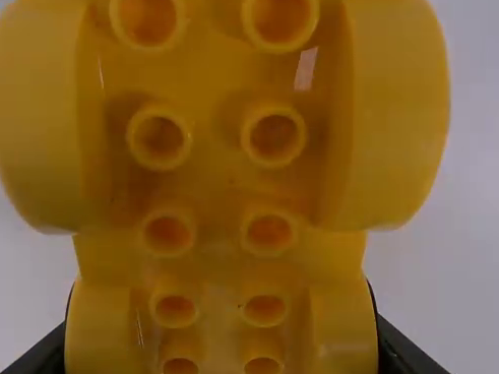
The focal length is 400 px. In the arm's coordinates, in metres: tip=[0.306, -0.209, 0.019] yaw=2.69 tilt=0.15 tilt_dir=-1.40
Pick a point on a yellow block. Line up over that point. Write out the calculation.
Yellow block: pixel (215, 183)
Spot straight below the gripper: (220, 329)
Error right in the image: about 0.001 m
Error up in the image: about 0.042 m
Image right, in the arm's axes = (cos(yaw), sin(yaw)) = (cos(2.69), sin(2.69)) = (-0.900, 0.436)
Image up, in the arm's axes = (-sin(yaw), cos(yaw)) = (-0.436, -0.900)
Move = error right * image right + error up * image up = 0.001 * (-0.900, 0.436) + 0.042 * (-0.436, -0.900) = (-0.019, -0.037) m
New position = tip + move = (0.306, -0.209) + (-0.019, -0.037) = (0.287, -0.246) m
Distance to move = sqrt((-0.019)^2 + (-0.037)^2) = 0.042 m
Already lined up (within 0.02 m)? 0.042 >= 0.02, so no
